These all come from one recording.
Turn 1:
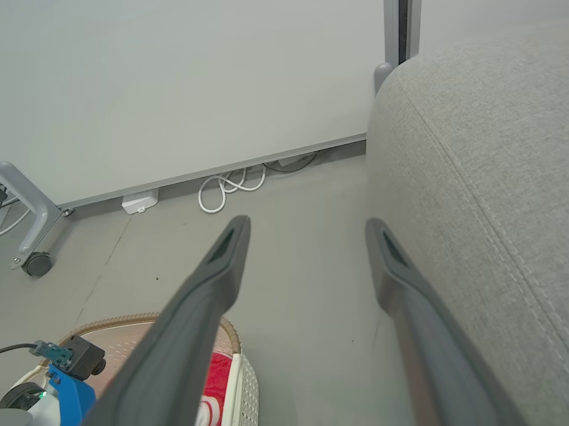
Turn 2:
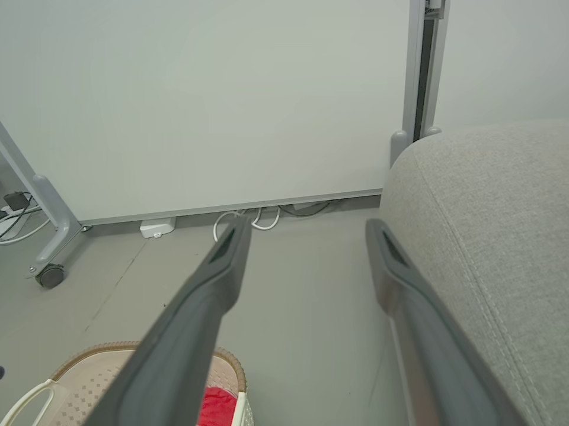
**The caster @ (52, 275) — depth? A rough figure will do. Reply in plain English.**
About 79 cm from the camera.

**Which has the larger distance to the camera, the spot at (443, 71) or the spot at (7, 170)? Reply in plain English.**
Probably the spot at (7, 170).

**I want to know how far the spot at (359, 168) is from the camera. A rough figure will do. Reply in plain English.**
Depth: 73 cm.

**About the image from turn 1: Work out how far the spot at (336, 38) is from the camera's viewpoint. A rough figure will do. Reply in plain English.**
Estimated at 57 cm.

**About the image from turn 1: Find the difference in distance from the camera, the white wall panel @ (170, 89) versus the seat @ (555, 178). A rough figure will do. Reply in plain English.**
The white wall panel @ (170, 89) sits 48 cm further back.

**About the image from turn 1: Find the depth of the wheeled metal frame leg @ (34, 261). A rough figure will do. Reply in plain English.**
Roughly 76 cm from the viewpoint.

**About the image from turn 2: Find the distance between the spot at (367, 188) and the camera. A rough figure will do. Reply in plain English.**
I'd estimate 77 cm.

